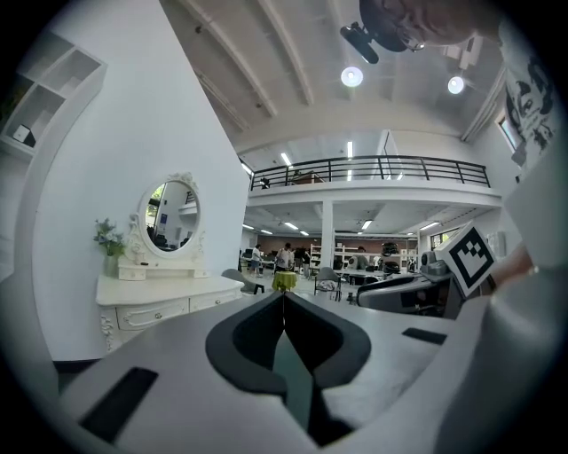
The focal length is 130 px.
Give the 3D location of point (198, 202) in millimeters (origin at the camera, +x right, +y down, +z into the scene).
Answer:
(-758, -226, 1085)

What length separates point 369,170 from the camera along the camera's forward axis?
3050 mm

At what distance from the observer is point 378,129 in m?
2.90

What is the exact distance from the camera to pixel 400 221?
137.13 inches

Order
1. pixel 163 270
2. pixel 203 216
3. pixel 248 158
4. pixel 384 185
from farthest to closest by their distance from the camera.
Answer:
pixel 248 158, pixel 384 185, pixel 203 216, pixel 163 270

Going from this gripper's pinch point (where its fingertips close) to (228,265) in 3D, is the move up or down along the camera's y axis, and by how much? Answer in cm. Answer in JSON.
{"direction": "down", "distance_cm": 38.9}

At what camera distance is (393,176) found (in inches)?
109.65

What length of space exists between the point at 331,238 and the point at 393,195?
1.72 meters

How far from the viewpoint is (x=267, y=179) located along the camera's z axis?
12.957 feet

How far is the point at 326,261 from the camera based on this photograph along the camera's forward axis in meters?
2.84

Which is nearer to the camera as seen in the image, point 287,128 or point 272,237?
point 287,128

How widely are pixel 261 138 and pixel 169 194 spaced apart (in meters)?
4.51

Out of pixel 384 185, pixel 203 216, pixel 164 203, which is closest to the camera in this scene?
pixel 164 203

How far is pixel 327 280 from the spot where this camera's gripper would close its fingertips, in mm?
2711

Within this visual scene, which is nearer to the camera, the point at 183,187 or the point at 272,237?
the point at 183,187

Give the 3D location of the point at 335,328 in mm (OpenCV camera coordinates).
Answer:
(27, 53, 58)

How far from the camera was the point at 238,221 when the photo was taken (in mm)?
1623

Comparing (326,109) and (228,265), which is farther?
(326,109)

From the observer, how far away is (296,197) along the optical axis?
3.34m

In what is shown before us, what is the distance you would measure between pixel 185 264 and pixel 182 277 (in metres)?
0.11

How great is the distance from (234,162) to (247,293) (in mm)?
1548

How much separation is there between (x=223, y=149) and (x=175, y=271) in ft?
4.29

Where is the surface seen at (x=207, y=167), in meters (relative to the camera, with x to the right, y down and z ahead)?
(-0.729, -0.586, 1.136)

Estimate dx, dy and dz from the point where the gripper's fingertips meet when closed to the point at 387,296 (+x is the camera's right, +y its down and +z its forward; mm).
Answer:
(119, 30, 19)

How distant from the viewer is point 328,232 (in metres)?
2.93

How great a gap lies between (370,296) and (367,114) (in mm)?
5140

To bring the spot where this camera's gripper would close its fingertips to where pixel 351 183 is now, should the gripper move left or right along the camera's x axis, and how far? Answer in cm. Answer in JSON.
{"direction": "right", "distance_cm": 155.7}
